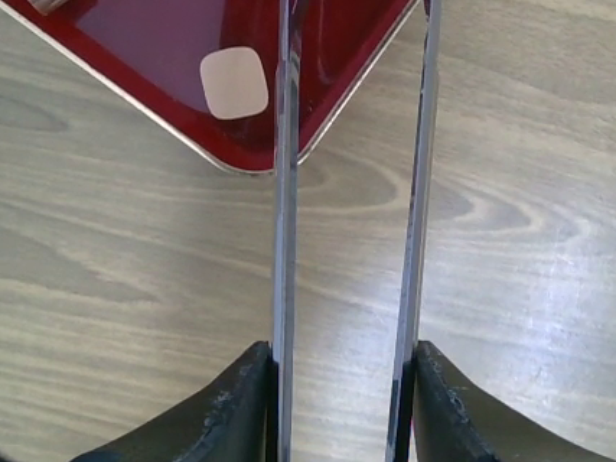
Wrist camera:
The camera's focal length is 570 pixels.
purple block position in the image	Can't see any purple block
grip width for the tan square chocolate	0.026 metres
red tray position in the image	(142, 23)
